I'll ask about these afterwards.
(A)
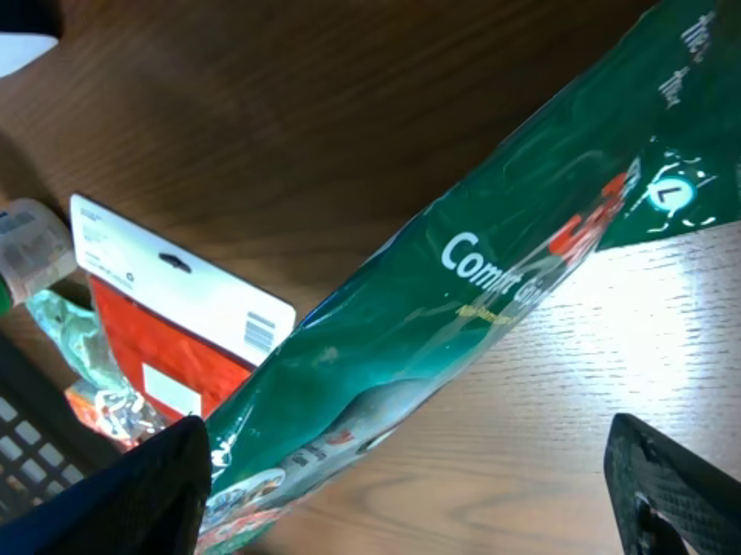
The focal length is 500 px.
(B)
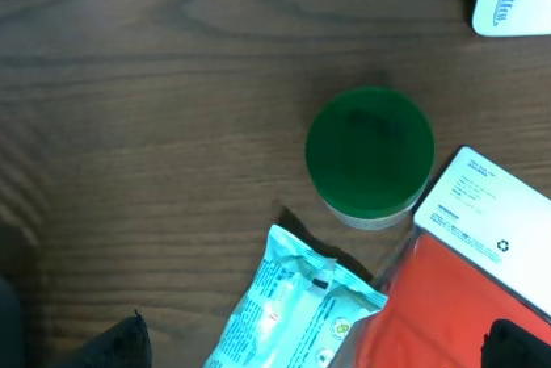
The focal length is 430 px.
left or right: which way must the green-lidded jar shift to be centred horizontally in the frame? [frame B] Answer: Left.
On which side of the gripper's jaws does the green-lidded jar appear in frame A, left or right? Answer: Left.
